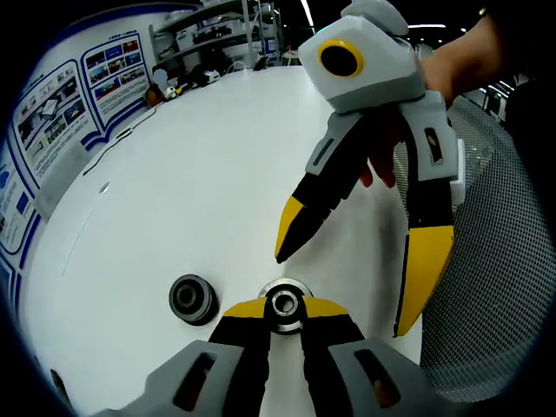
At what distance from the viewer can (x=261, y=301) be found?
10.3cm

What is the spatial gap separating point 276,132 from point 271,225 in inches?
7.97

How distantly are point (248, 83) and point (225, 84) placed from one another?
18.9 centimetres

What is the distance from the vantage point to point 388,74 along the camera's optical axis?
0.221 ft

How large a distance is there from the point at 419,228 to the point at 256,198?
176 mm

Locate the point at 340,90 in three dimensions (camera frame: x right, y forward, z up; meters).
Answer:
(0.039, 0.101, 0.083)

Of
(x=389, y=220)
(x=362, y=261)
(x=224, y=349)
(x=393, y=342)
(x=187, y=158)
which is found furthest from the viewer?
(x=187, y=158)

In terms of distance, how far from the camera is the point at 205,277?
0.509 feet

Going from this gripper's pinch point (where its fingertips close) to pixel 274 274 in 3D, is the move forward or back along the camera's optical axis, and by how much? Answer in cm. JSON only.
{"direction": "forward", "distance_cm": 3.9}

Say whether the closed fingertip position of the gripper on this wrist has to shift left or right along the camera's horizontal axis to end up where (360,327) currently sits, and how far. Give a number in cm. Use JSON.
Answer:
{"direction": "right", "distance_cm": 5.9}

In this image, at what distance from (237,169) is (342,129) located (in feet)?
0.552

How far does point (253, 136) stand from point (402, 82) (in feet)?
0.914

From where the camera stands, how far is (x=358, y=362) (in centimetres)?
4.7

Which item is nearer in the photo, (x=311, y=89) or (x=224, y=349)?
(x=224, y=349)

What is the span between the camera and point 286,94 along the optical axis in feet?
1.596

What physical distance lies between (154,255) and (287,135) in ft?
0.898

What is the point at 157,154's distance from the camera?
1.079ft

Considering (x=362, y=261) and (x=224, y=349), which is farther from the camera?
(x=362, y=261)

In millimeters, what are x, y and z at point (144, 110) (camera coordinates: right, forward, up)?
(-1753, 1580, 1298)

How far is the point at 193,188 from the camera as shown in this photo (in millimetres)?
236

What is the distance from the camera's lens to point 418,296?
0.052 meters

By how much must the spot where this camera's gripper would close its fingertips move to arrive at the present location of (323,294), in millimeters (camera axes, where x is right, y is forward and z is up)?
(30, 24, -8)

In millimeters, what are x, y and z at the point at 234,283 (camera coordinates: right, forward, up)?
(-43, 151, -62)

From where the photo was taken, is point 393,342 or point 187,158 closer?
point 393,342

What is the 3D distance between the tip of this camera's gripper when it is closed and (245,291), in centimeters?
4.7

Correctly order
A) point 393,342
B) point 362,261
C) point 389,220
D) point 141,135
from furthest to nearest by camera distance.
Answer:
point 141,135 → point 389,220 → point 362,261 → point 393,342

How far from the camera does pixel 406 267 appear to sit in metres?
0.062
